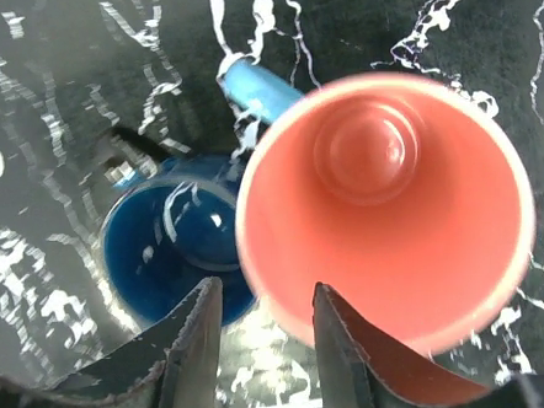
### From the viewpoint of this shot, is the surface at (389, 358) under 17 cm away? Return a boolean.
True

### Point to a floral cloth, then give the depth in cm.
This image doesn't seem to have a floral cloth in it.

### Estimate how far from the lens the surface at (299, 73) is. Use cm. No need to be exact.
29 cm, roughly.

